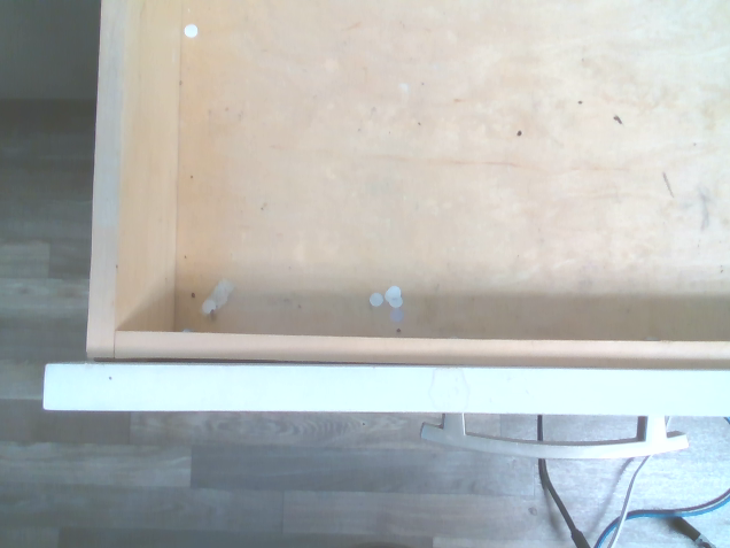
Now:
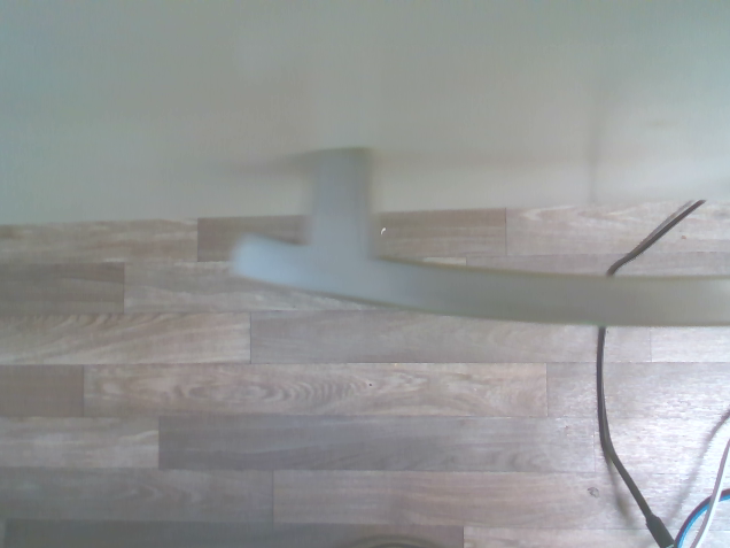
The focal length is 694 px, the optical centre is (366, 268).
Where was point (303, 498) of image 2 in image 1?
[307, 513]
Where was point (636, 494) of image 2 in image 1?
[564, 513]
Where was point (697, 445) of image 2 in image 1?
[611, 476]
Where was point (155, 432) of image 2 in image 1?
[188, 458]
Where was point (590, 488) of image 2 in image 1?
[530, 508]
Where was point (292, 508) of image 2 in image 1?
[297, 521]
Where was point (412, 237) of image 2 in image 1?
hidden
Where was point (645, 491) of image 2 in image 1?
[572, 511]
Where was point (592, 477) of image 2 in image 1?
[532, 499]
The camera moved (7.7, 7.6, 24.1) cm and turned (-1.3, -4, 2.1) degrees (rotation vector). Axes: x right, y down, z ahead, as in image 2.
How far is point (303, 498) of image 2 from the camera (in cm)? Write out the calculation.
Same point in image 1: (307, 513)
Lens distortion: small
Without the rotation = (307, 513) rotated by (1.3, 4, -2.1) degrees = (364, 496)
Shift in x = 364 - 303 = 61 px
Pixels from centre = 364 - 366 = -2 px
Depth = (focal length * move right - pixels from centre * move ahead) / shift = (694 * 7.7 - (-2) * 24.1) / 61 = (5343.8 - (-48.2)) / 61 = 5392 / 61 = 88.4 cm
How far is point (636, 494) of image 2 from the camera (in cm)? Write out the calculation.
Same point in image 1: (564, 513)
Lens distortion: small
Without the rotation = (564, 513) rotated by (1.3, 4, -2.1) degrees = (625, 492)
Shift in x = 625 - 636 = -11 px
Pixels from centre = 625 - 366 = 259 px
Depth = (focal length * move right - pixels from centre * move ahead) / shift = (694 * 7.7 - 259 * 24.1) / (-11) = (5343.8 - 6241.9) / (-11) = -898.1 / (-11) = 81.6 cm
